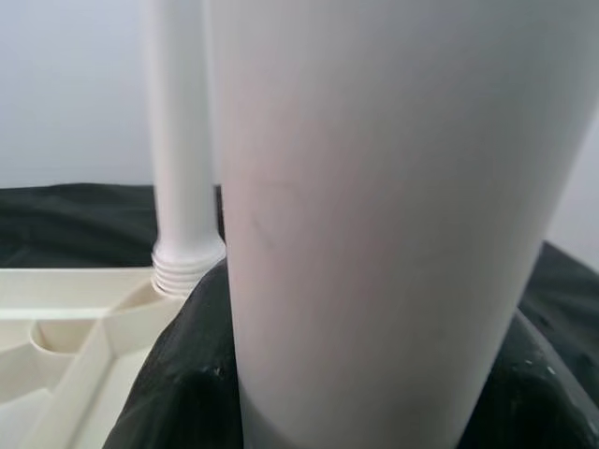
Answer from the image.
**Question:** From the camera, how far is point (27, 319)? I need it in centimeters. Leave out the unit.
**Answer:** 25.6

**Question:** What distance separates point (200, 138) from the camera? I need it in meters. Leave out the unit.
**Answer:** 0.206

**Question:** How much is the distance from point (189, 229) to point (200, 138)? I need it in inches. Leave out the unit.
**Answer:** 2.1

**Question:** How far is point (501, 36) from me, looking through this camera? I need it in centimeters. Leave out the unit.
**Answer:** 4.0

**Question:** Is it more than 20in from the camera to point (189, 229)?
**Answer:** no

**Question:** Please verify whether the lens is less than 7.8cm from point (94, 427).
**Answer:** no

